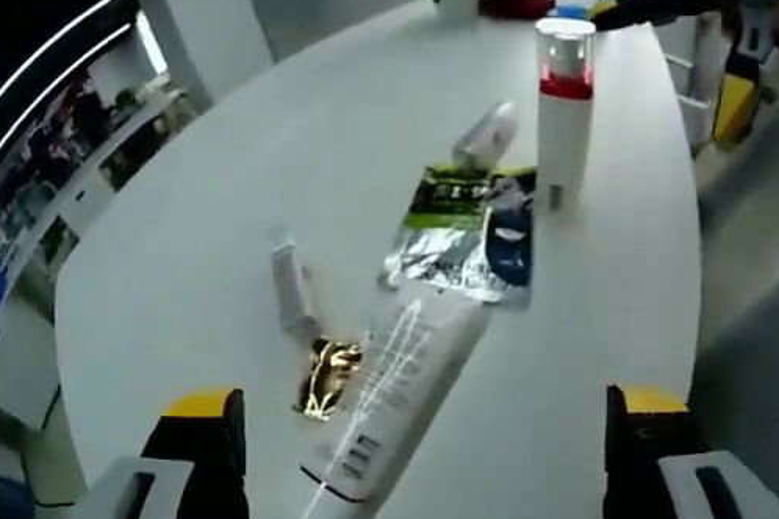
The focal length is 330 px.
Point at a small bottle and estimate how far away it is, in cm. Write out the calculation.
Position in the image: (488, 135)
Edge pixels: (473, 125), (502, 154)
Size in the image = √((502 − 473)² + (154 − 125)²) = 41 px
Actual size ≈ 4.4 cm
Depth = focal length × actual size ÷ size in the image = 330 × 4.4 ÷ 41 = 35.4 cm
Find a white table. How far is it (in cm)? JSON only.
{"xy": [196, 241], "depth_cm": 37.2}
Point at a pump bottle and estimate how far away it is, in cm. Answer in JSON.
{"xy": [565, 113], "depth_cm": 19.0}
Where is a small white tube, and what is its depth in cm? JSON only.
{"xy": [291, 286], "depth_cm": 24.9}
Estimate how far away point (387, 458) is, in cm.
16.6
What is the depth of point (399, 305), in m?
0.23
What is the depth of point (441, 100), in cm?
46.2
